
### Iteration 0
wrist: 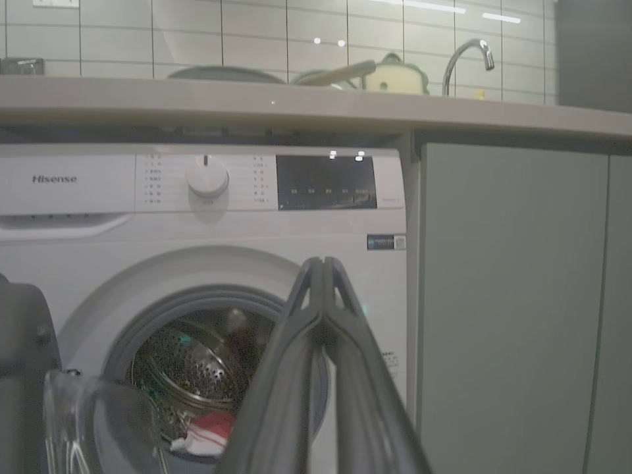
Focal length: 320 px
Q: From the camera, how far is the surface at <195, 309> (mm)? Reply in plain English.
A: Estimated at 462 millimetres.
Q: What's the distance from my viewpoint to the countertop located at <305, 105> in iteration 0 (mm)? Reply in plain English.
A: 502 millimetres, roughly.

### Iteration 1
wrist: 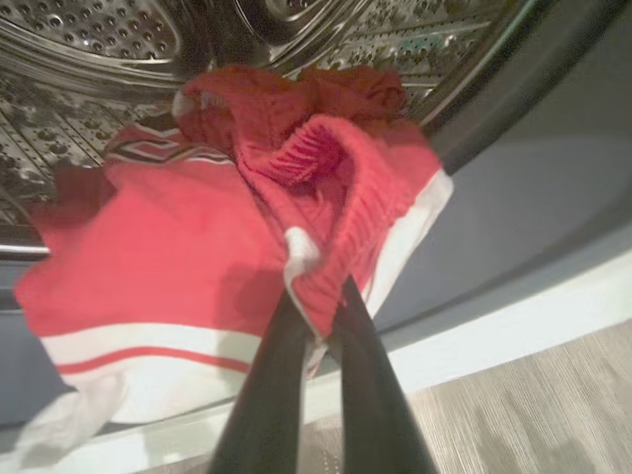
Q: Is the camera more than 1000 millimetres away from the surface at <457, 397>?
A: no
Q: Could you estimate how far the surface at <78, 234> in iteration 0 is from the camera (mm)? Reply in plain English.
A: It's 441 millimetres away.
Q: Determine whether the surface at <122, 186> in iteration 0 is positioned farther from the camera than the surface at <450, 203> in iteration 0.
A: no
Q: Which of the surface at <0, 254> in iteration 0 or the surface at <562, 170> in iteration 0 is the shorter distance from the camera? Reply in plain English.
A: The surface at <0, 254> in iteration 0 is closer to the camera.
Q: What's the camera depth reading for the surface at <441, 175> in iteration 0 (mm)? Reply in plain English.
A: 535 millimetres from the camera.
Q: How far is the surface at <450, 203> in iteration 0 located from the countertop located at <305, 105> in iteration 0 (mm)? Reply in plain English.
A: 285 millimetres or so.
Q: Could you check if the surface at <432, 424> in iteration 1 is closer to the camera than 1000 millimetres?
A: yes
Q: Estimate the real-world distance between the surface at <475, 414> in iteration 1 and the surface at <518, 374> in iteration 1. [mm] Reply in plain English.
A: Best guess: 116 millimetres.
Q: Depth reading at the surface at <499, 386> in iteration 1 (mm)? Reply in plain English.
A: Roughly 508 millimetres from the viewpoint.
